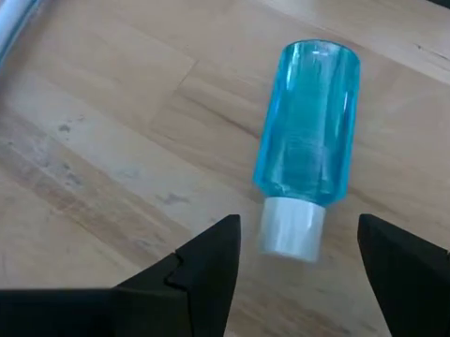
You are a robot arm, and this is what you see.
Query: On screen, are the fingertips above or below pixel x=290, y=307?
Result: Above
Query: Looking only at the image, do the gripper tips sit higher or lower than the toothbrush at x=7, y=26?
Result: Lower
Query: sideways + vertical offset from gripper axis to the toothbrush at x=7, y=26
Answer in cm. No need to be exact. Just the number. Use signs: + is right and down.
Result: -15, -7
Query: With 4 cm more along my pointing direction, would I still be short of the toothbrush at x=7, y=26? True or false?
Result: True
